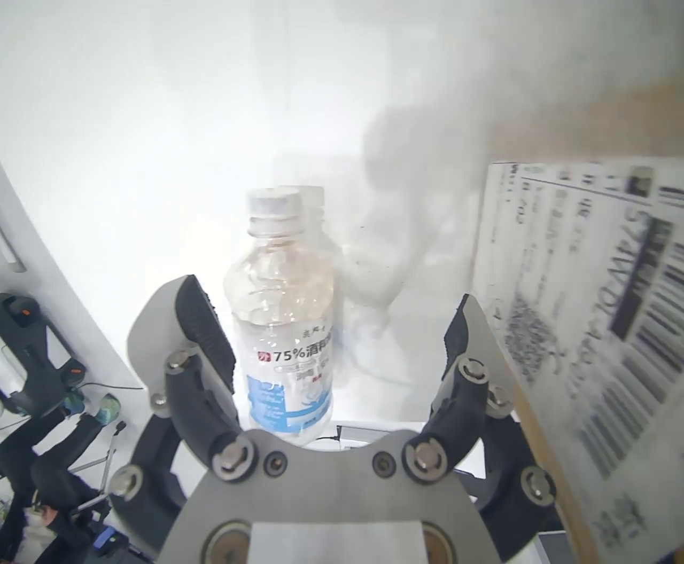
Give the depth of pixel 474,526 relative to the camera. I need it in centimeters. A rough figure will do.
5
Which is further off, pixel 532,472 or pixel 212,108?
pixel 212,108
Camera-to-pixel 153,166 range? I need it in centimeters. A rough figure will do.
17
